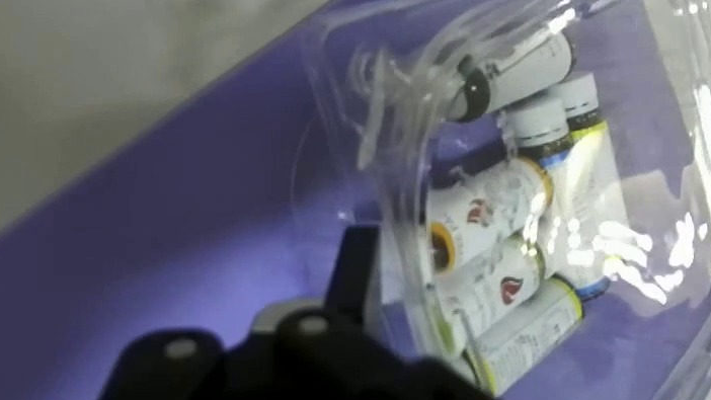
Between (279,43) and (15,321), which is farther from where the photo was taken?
(279,43)

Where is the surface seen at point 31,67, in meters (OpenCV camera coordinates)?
(-0.073, -0.030, 0.178)

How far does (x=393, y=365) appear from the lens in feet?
0.332

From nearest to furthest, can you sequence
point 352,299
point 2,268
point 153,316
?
point 352,299, point 2,268, point 153,316

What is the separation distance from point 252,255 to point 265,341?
0.308 ft

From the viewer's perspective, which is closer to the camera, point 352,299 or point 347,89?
point 352,299

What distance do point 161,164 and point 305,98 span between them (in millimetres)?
49

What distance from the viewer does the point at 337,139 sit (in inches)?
9.08

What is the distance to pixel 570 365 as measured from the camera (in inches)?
11.06

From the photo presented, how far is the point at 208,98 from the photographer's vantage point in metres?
0.206

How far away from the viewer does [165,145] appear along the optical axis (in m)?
0.198

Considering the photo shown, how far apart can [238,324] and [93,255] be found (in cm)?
4.4

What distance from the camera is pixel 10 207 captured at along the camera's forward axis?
176mm

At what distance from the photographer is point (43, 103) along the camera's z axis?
0.591 feet

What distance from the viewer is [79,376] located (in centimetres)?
18.6

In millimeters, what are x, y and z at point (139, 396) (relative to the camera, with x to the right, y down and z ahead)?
(-28, 26, 102)

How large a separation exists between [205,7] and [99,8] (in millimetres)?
28

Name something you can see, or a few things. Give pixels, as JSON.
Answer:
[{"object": "clear container", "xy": [681, 252]}]
